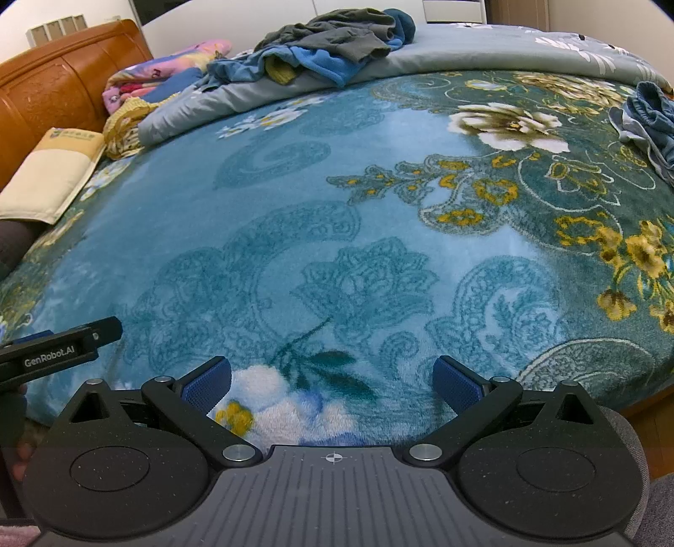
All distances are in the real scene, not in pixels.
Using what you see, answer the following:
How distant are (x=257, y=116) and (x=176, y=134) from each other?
0.717 feet

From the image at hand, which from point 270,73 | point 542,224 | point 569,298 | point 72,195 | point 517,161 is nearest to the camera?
point 569,298

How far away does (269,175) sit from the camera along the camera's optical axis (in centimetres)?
32.0

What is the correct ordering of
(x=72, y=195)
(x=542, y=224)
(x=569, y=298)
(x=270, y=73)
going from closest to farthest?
(x=569, y=298), (x=542, y=224), (x=270, y=73), (x=72, y=195)

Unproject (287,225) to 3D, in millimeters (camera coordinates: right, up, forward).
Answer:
(-37, 50, 250)

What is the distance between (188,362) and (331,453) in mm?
160

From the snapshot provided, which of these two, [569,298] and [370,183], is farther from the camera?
[370,183]

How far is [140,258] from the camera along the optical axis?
284mm

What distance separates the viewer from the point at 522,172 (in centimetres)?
22.8

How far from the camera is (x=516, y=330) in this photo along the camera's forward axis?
0.490 ft

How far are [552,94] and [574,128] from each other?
0.539ft

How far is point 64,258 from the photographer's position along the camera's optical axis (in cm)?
35.9

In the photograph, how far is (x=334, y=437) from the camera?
0.143 m

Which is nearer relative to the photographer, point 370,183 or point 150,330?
point 150,330

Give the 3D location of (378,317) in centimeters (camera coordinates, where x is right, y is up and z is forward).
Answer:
(2.6, -1.6, 17.8)

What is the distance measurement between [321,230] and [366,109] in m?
0.277

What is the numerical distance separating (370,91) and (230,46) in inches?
56.43

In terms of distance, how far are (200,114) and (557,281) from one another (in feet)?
2.254

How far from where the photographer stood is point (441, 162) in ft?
0.856

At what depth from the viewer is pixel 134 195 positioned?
427 mm

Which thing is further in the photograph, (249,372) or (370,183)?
(370,183)

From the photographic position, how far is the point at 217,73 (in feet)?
1.777

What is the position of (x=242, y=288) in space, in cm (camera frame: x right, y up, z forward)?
(-6.4, -0.1, 21.6)
